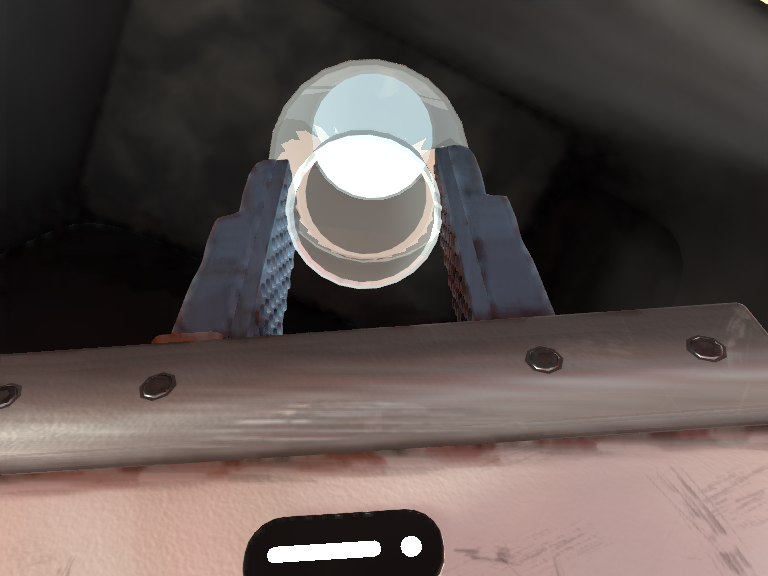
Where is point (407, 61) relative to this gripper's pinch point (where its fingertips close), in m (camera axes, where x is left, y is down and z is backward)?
(-0.022, -0.130, -0.234)

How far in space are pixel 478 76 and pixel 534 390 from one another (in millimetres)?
348

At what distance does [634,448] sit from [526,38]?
0.145 meters

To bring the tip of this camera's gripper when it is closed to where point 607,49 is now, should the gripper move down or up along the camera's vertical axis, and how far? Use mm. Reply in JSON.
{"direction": "up", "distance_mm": 28}

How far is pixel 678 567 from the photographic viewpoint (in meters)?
0.050

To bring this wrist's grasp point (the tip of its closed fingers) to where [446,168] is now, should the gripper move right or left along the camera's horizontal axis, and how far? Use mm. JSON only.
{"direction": "right", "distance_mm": 22}

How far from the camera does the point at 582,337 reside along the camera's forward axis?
0.246 ft

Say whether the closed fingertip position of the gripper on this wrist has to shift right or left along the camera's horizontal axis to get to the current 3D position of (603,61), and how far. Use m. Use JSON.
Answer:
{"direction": "right", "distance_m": 0.064}

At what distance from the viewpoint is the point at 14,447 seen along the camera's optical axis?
6.7 centimetres

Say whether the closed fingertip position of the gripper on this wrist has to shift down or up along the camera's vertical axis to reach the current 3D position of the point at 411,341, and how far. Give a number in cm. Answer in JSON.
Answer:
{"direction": "down", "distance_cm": 3.7}

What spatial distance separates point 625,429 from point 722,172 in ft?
0.660

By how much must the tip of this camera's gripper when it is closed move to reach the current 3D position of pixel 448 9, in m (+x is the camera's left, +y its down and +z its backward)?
(-0.027, -0.064, -0.027)

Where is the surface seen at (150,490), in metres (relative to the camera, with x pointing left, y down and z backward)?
(0.025, 0.022, -0.060)

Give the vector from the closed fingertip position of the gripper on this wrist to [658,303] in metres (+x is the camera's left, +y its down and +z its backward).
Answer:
(-0.126, 0.037, -0.084)

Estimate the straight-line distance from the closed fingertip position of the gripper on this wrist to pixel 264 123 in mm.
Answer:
277

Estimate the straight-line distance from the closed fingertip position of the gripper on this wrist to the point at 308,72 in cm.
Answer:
27.1

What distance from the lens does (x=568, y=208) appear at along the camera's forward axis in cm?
36.6

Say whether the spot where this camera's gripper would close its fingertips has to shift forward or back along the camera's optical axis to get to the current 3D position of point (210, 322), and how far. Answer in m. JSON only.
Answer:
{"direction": "back", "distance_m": 0.060}

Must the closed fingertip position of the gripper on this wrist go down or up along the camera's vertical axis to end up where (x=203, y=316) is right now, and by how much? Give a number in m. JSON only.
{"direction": "down", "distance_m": 0.035}

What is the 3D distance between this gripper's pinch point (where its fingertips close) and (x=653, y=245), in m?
0.169
